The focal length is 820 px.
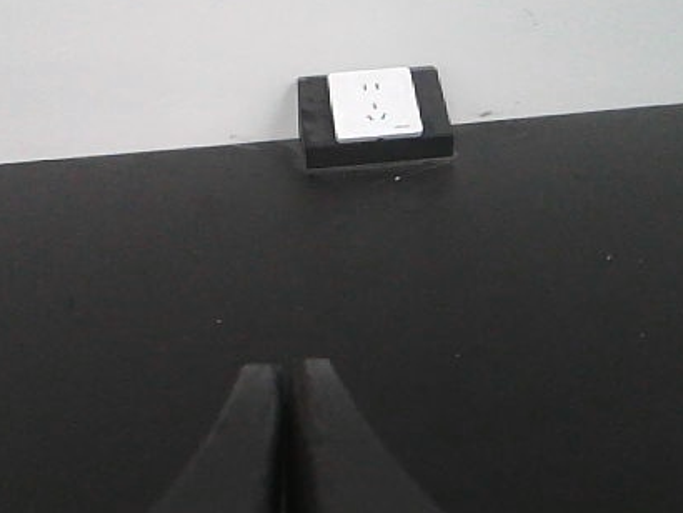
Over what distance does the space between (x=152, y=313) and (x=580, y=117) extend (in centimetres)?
53.3

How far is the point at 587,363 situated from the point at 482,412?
8.1cm

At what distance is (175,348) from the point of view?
54.7 centimetres

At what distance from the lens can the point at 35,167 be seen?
83.9 cm

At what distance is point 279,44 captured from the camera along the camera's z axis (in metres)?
0.831

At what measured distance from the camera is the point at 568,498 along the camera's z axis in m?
0.427

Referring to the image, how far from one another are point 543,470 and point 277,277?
10.03 inches

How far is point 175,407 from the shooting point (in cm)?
49.6

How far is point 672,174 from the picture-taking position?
752 millimetres

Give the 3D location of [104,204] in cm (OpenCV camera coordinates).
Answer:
(-22.0, -4.9, 74.9)

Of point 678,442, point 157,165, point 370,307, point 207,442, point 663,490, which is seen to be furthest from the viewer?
point 157,165

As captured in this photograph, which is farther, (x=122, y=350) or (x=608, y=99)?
(x=608, y=99)

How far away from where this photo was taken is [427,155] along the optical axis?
81.0cm

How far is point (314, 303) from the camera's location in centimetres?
58.9

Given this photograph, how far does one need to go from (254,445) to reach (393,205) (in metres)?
0.636

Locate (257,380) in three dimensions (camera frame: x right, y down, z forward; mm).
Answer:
(-12, 17, 113)

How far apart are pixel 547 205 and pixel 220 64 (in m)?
0.359

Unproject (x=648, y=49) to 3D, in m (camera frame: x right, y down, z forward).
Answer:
(0.323, -0.220, 0.883)

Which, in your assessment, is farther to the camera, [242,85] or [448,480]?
[242,85]

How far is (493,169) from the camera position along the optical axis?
30.82 inches

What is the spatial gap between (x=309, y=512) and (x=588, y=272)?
0.549m

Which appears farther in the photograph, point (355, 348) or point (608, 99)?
point (608, 99)

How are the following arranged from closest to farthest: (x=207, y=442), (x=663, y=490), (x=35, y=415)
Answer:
1. (x=207, y=442)
2. (x=663, y=490)
3. (x=35, y=415)
